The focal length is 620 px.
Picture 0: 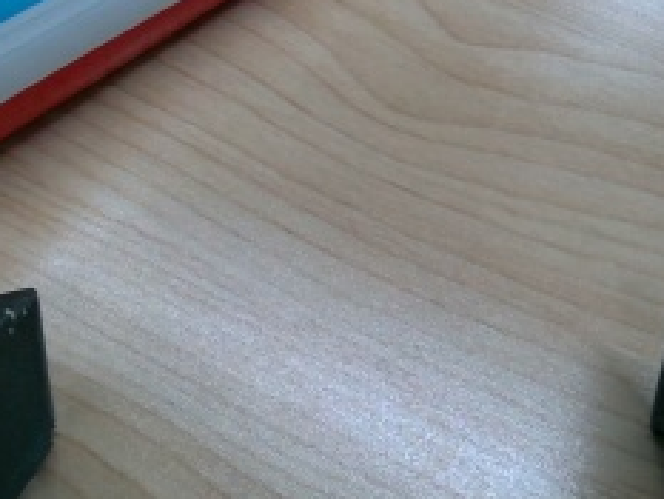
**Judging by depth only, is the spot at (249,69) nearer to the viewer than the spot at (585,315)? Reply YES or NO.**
NO.

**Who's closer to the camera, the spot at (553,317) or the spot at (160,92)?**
spot at (553,317)

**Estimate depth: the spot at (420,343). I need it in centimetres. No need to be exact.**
10

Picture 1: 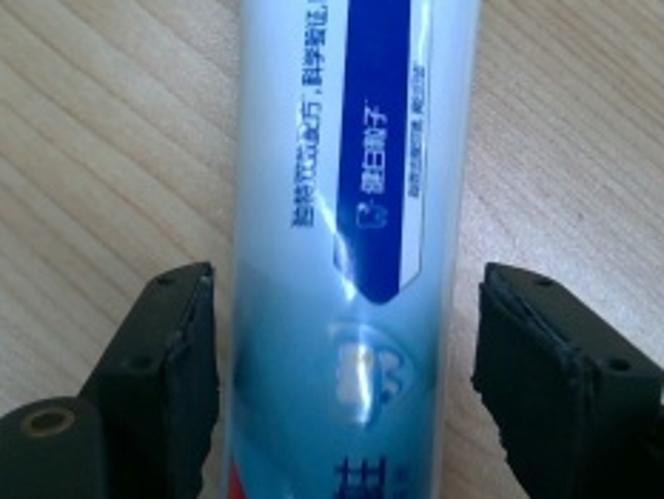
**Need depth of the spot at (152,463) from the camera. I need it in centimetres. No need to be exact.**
7

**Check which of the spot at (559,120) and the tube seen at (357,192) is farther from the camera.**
spot at (559,120)

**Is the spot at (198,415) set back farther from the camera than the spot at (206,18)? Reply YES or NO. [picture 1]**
NO.

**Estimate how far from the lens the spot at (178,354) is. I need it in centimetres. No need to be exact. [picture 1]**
7

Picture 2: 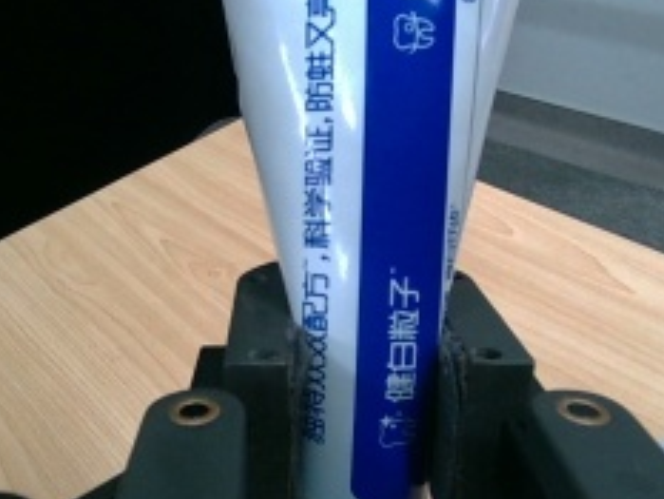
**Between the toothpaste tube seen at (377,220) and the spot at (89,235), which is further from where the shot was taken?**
spot at (89,235)

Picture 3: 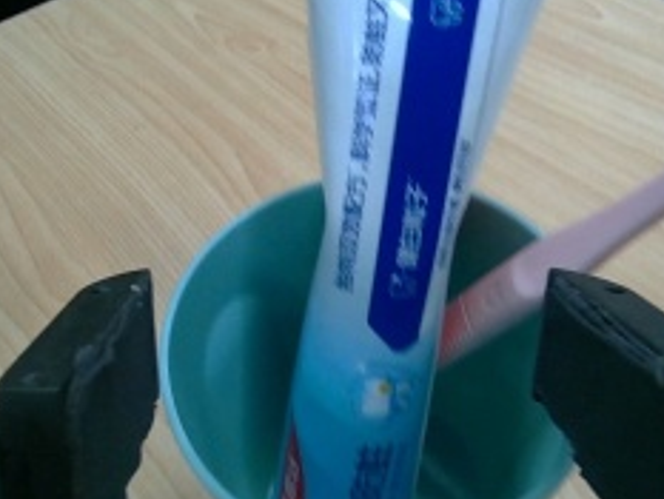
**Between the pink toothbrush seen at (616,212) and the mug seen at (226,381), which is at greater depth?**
mug

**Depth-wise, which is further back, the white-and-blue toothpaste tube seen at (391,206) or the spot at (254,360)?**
spot at (254,360)

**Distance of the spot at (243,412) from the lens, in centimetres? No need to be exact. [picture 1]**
9

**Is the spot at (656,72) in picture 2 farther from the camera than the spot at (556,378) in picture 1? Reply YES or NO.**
YES.

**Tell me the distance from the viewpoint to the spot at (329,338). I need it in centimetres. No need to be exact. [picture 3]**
12

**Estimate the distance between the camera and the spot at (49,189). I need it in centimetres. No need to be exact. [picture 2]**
76

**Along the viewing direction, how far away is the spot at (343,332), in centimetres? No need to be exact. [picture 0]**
10

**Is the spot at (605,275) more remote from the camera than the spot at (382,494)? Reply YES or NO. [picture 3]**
YES.

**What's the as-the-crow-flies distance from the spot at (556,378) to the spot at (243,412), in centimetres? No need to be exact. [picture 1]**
4

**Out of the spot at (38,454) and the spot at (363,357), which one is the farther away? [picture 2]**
spot at (38,454)

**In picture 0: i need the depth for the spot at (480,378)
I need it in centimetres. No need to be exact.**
10

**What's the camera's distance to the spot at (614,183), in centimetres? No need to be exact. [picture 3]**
28

